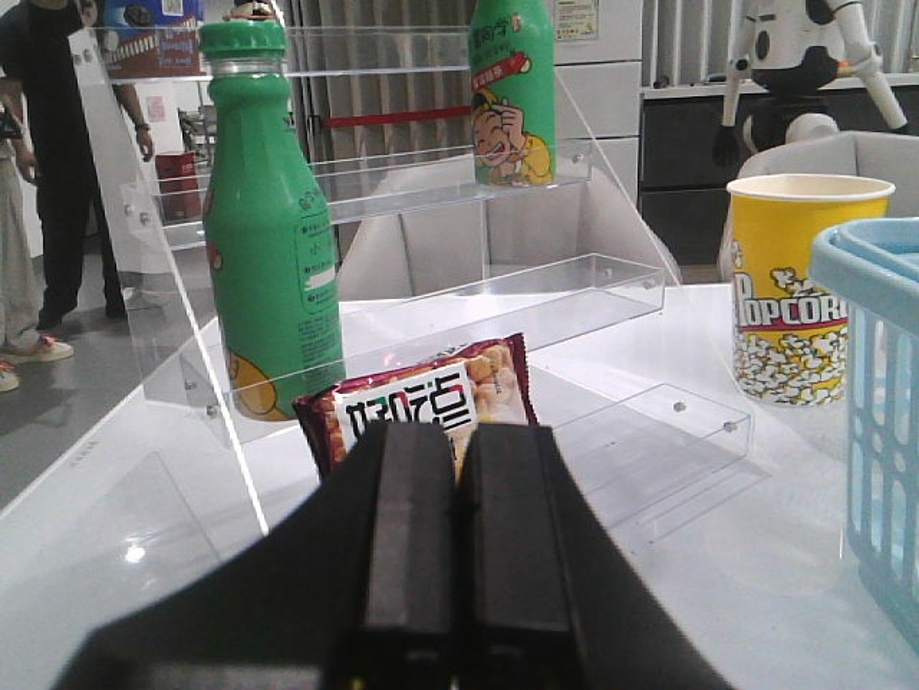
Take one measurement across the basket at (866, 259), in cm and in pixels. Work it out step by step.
Physical size ≈ 19.5 cm
Edges: (864, 220), (864, 584)
Apparent size = 584 - 220 = 364 px
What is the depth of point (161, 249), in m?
0.40
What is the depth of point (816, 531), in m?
0.43
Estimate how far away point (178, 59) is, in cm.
45.6
